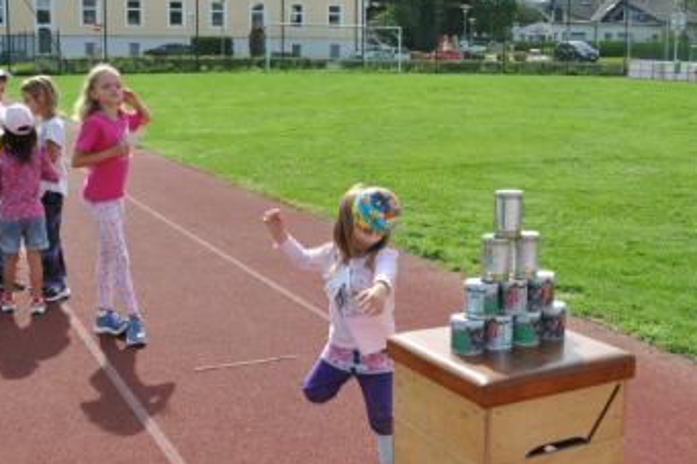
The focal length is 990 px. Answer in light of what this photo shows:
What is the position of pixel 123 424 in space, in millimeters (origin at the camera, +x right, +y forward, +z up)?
(-1357, 6140, -1167)

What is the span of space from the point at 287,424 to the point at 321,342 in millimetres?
1682

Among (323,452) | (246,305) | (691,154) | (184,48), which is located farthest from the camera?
(184,48)

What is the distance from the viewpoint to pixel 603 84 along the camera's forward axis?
4477 centimetres

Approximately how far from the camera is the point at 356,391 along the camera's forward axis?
651 centimetres

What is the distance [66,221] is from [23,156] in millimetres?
4794

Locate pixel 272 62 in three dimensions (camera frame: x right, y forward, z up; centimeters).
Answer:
(-456, 6093, 1034)

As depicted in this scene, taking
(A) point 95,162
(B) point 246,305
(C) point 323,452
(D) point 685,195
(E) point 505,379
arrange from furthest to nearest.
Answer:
1. (D) point 685,195
2. (B) point 246,305
3. (A) point 95,162
4. (C) point 323,452
5. (E) point 505,379

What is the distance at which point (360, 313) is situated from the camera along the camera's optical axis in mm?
4807

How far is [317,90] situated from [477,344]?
115 ft

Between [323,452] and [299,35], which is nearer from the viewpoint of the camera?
[323,452]

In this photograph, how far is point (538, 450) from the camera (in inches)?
145

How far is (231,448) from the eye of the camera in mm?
5707

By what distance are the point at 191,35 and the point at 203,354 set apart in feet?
236

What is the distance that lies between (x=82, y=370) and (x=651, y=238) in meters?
6.89

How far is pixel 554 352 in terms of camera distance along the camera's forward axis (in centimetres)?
381

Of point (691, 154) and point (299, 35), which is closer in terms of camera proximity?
point (691, 154)

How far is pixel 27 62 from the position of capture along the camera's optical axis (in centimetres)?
6078

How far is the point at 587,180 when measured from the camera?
51.9ft

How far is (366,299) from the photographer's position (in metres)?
4.30

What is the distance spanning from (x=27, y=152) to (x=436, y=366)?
17.8ft

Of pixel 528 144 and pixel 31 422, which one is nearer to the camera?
pixel 31 422

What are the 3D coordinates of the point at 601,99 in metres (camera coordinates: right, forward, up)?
(9.05, 34.76, 4.74)
